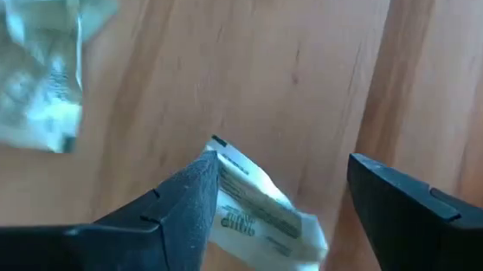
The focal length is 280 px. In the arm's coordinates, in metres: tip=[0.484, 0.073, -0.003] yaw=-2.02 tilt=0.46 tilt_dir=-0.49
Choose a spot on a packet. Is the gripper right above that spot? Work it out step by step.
Packet: pixel (269, 235)
Spot straight below the gripper: (285, 163)
Offset right in the picture: about -0.007 m
Offset up in the picture: about -0.028 m
Picture right, in the arm's axes = (cos(yaw), sin(yaw)) = (cos(-2.02), sin(-2.02)) = (-0.434, -0.901)
Picture up, in the arm's axes = (-sin(yaw), cos(yaw)) = (0.901, -0.434)
Move = offset right * picture right + offset up * picture up = -0.007 * (-0.434, -0.901) + (-0.028) * (0.901, -0.434) = (-0.022, 0.018) m
Target = tip + move = (0.484, 0.073) + (-0.022, 0.018) = (0.462, 0.091) m
Distance to move = sqrt((-0.022)^2 + 0.018^2) = 0.028 m
Lined up (within 0.02 m)? 0.028 >= 0.02, so no
